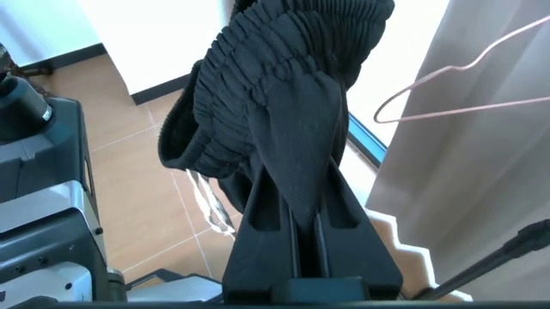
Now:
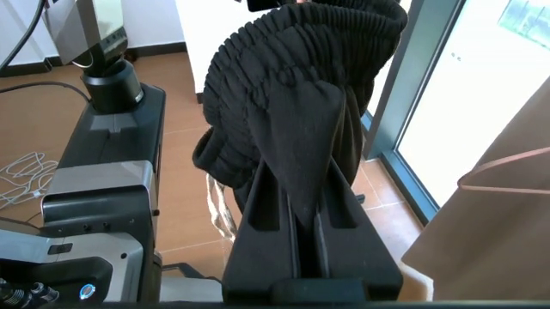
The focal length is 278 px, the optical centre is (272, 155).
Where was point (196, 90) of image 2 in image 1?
[129, 92]
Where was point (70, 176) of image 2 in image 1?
out of view
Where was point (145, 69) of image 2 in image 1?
[67, 80]
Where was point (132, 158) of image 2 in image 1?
[56, 182]
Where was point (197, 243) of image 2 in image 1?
[170, 246]
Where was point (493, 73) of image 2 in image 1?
[408, 14]
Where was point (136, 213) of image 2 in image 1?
[74, 238]
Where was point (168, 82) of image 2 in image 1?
[96, 90]
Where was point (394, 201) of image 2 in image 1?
[351, 154]
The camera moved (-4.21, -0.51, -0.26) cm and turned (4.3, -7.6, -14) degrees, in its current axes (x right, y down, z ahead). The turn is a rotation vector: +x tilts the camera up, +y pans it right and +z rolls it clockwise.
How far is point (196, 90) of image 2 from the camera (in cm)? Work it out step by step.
In image 1: (129, 92)
Lens distortion: small
With the camera's turn undone = (129, 92) rotated by (-4.3, 7.6, 14) degrees = (190, 90)
Disparity in x = 190 - 196 = -6 px, too small to triangulate
Depth ≈ 197.6 cm
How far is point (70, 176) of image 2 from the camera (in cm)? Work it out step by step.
In image 1: out of view, so can't triangulate
Depth ≈ 41.2 cm
